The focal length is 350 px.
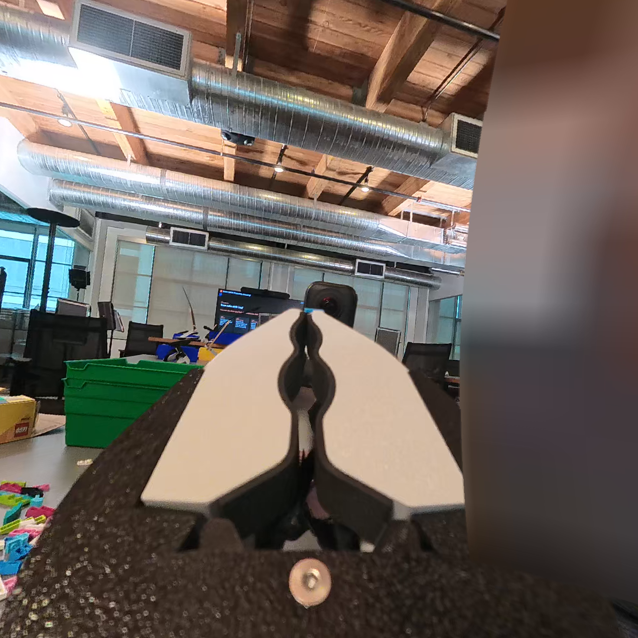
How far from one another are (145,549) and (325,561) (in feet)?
0.096

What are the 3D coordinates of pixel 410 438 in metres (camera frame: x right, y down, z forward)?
(0.020, 0.027, 0.076)

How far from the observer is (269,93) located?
261.4 cm

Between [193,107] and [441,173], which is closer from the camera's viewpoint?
[193,107]

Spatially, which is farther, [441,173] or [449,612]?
[441,173]

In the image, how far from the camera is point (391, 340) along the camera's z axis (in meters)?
3.879

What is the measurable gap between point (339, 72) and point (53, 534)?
12.975 ft

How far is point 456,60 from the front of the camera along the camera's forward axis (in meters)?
3.033

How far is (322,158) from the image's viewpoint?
4.618 m

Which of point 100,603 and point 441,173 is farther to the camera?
point 441,173

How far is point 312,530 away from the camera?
0.177 m

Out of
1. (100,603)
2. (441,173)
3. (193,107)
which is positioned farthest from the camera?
(441,173)

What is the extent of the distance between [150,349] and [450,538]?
15.174ft

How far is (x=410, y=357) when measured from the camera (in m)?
3.280

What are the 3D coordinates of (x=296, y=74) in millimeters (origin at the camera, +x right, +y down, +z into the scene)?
(-223, -2233, 3357)

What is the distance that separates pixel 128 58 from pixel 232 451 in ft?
9.696

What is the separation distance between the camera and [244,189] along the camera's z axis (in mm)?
4914

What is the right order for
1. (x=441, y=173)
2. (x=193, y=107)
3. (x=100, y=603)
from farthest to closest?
(x=441, y=173) > (x=193, y=107) > (x=100, y=603)

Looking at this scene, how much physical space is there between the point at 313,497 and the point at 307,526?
0.039m

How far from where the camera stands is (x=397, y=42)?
9.136 feet

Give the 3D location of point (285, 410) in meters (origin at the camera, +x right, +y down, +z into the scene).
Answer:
(-0.008, 0.022, 0.082)

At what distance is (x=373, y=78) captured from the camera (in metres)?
3.218
